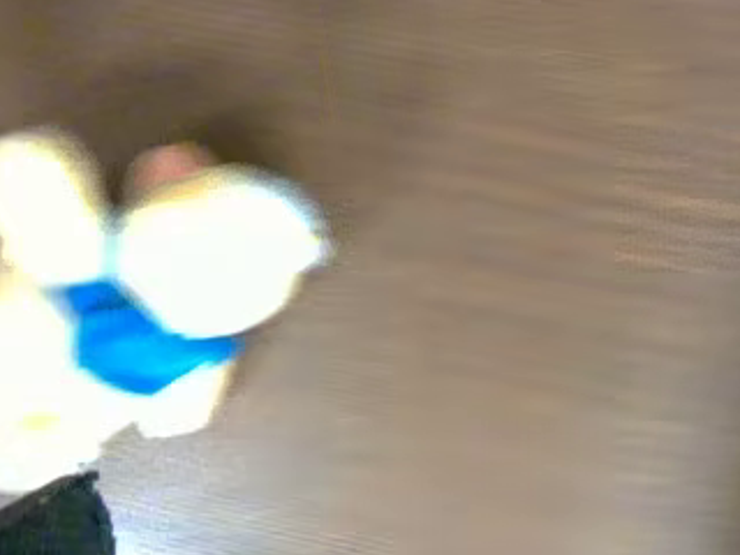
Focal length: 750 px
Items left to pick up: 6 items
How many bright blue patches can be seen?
Just one
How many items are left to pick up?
6 items
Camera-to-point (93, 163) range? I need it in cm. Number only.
28.5
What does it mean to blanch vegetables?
Boil briefly, then cool in ice water
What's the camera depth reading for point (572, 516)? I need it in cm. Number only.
25.3
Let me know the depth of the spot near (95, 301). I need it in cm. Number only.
22.3
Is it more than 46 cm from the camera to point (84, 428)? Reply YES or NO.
NO
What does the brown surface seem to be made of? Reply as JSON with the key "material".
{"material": "wood or a wood-look finish"}
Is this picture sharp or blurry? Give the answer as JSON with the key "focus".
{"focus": "blurry"}
